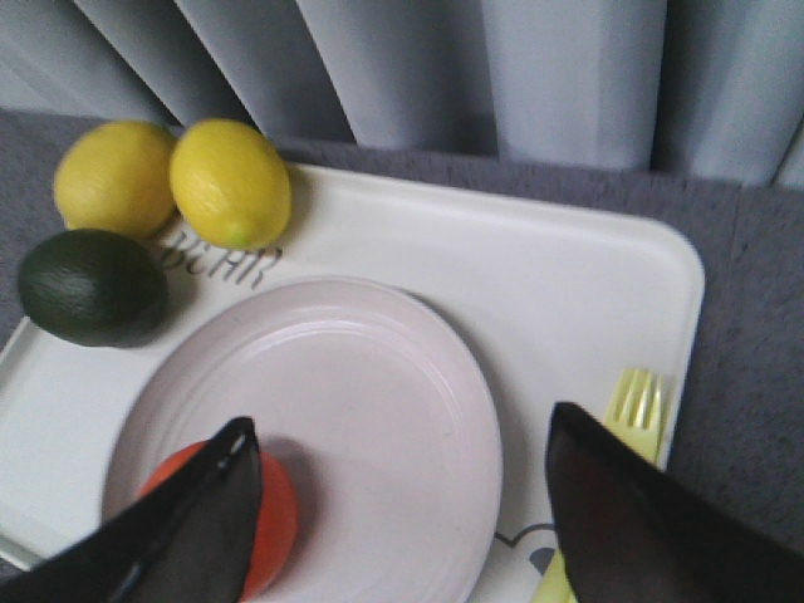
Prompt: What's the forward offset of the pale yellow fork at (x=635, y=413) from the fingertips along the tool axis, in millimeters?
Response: 138 millimeters

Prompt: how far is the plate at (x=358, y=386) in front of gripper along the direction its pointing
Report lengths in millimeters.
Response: 186 millimeters

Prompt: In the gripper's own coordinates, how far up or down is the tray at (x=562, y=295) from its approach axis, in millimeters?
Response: down: 44 millimeters

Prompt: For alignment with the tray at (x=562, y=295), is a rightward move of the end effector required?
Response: yes

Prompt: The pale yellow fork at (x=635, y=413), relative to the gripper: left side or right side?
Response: right

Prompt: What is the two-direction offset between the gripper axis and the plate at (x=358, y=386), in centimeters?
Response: left: 2.5 centimeters, down: 9.1 centimeters

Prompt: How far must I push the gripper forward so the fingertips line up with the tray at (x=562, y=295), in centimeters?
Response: 19.7 centimeters

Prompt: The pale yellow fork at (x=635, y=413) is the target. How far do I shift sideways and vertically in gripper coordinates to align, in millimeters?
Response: right: 100 millimeters, down: 77 millimeters

